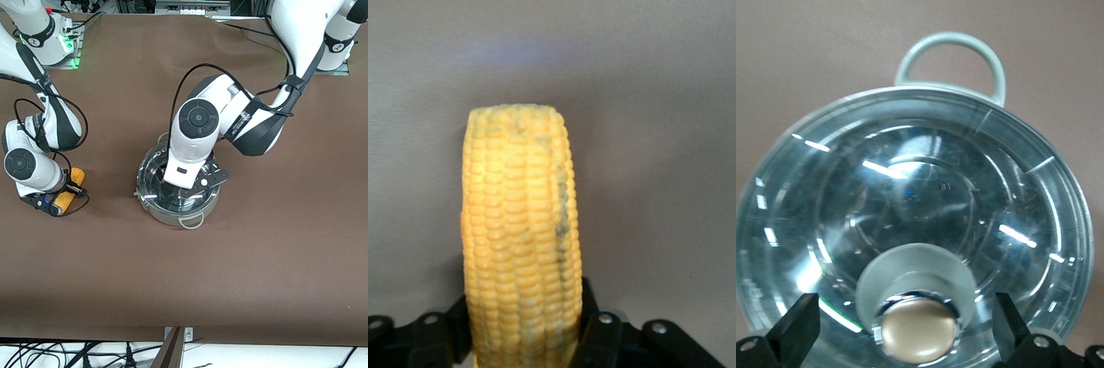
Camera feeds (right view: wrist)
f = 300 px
> Work out how far the gripper fingertips are from the copper-toned knob at [916, 332].
roughly 0.022 metres
